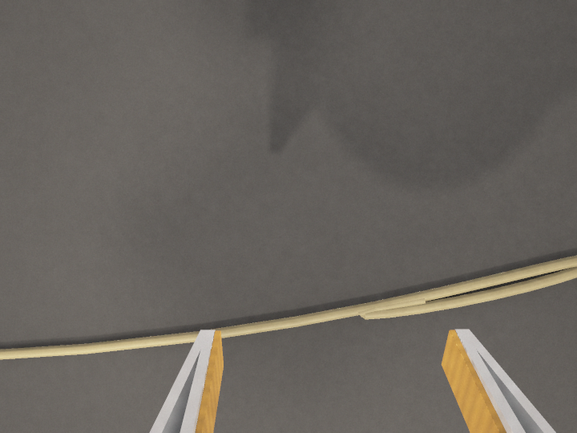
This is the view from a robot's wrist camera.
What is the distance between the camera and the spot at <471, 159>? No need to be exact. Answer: Seen from the camera, the spot at <471, 159> lies at a depth of 142 mm.
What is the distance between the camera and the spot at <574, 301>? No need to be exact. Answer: The spot at <574, 301> lies at roughly 136 mm from the camera.
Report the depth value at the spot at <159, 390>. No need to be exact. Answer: The spot at <159, 390> appears at a camera distance of 143 mm.
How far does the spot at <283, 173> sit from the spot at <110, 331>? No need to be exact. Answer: The spot at <110, 331> and the spot at <283, 173> are 78 mm apart.
